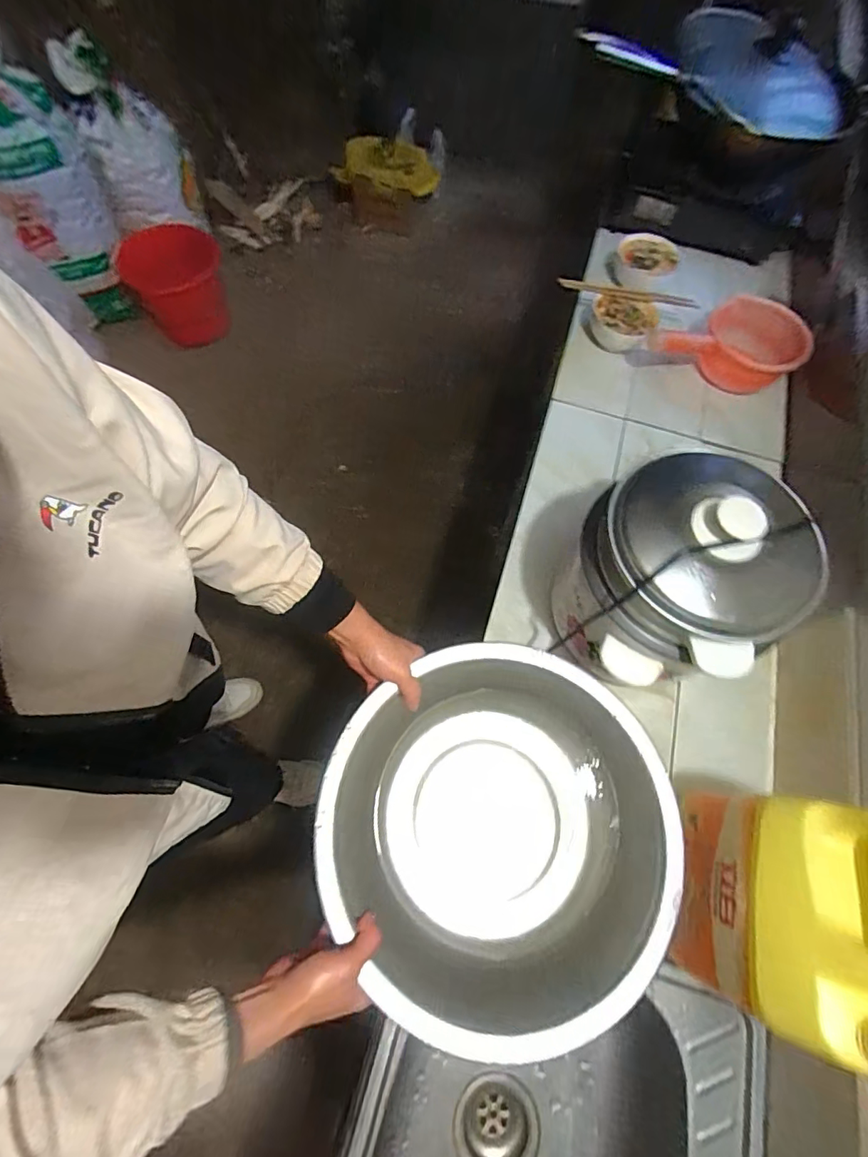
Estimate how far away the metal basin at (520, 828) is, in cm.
57.0
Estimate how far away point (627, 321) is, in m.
0.899
